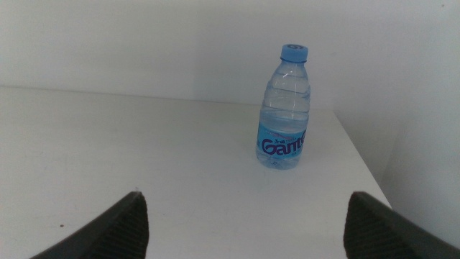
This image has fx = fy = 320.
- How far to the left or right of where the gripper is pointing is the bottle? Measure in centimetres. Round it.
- right by 6 cm
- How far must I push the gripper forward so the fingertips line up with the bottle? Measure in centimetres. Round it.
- approx. 29 cm
